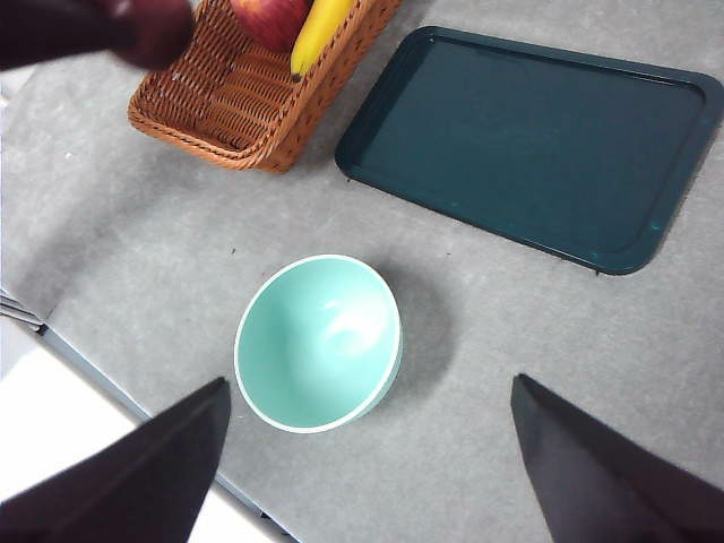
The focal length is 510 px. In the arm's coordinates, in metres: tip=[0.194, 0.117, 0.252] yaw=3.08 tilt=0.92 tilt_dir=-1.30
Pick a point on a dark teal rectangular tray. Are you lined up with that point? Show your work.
Dark teal rectangular tray: pixel (532, 140)
Where the gripper would land if lowered straight down: (513, 481)
Gap right in the picture ≈ 0.044 m
Gap up in the picture ≈ 0.240 m
Picture right, in the arm's axes = (cos(yaw), sin(yaw)) = (cos(3.08), sin(3.08)) = (-0.998, 0.062)
Picture up, in the arm's axes = (-sin(yaw), cos(yaw)) = (-0.062, -0.998)
Move = gap right * picture right + gap up * picture up = 0.044 * (-0.998, 0.062) + 0.240 * (-0.062, -0.998) = (-0.059, -0.237) m
New position = tip + move = (0.194, 0.117) + (-0.059, -0.237) = (0.135, -0.120) m
Distance to move = sqrt((-0.059)^2 + (-0.237)^2) = 0.244 m
Lined up (within 0.02 m)? 0.244 >= 0.02, so no
